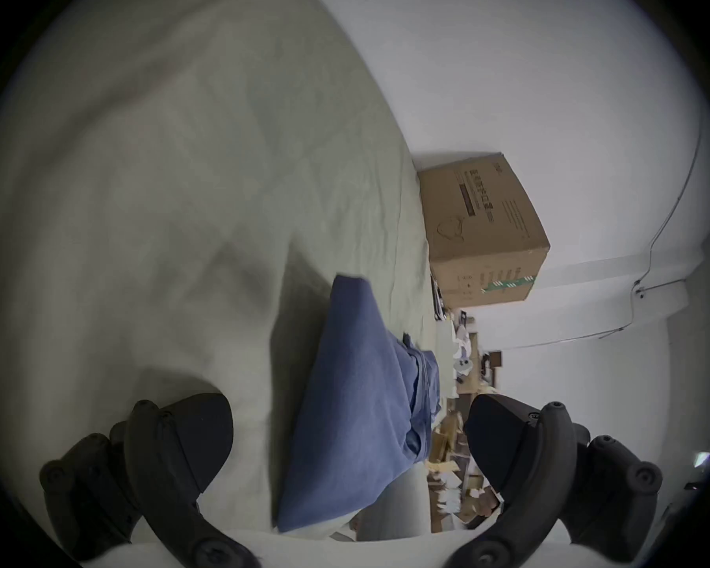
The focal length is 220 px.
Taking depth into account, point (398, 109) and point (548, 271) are 193.4 centimetres apart.
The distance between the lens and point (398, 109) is 78.4 centimetres.
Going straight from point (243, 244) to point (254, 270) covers 1.5 centimetres.
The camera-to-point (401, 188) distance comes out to 51.8 centimetres.
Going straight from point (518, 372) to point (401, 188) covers 336.8 centimetres.
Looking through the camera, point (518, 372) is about 252.0 centimetres away.
